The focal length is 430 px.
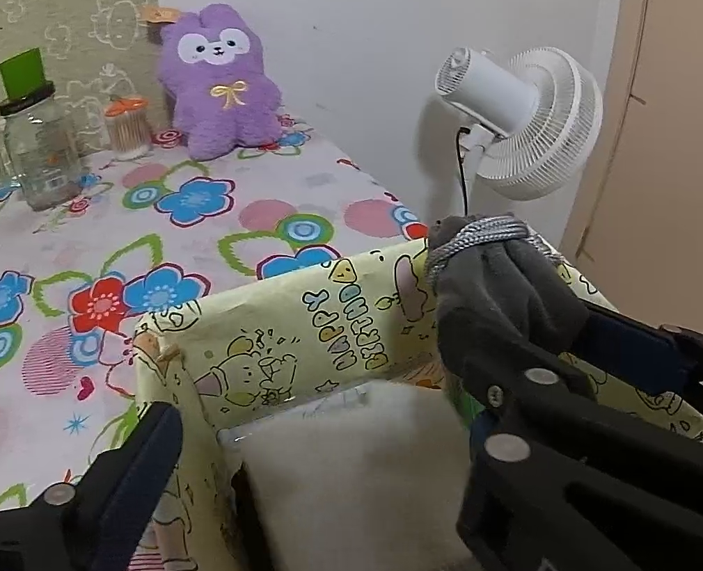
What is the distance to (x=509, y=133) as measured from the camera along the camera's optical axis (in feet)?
2.140

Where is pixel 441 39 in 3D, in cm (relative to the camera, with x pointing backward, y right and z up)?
(-68.6, 17.2, 45.3)

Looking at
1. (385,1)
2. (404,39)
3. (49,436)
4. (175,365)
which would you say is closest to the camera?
(175,365)

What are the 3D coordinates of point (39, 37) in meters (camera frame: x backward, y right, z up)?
(-0.380, -0.402, 0.332)

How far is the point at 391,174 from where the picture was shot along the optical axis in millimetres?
835

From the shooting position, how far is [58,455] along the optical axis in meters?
0.201

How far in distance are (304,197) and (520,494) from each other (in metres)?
0.383

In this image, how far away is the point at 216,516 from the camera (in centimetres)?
13.5

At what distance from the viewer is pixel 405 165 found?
2.743ft

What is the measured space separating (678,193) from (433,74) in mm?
679

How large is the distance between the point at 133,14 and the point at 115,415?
513 millimetres

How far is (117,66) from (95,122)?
87 mm

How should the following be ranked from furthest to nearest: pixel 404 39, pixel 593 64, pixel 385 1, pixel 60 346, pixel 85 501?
pixel 593 64
pixel 404 39
pixel 385 1
pixel 60 346
pixel 85 501

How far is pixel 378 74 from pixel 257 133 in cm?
31.3

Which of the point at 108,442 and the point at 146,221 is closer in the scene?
the point at 108,442

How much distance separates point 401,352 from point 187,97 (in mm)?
405

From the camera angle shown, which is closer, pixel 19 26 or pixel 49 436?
pixel 49 436

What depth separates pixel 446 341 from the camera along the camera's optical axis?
12.2 cm

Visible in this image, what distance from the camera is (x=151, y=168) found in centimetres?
46.2

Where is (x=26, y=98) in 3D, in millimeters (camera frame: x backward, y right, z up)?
(-325, -340, 203)

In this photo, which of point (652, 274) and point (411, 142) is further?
point (652, 274)

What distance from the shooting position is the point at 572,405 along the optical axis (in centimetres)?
7.0

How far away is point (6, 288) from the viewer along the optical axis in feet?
1.002
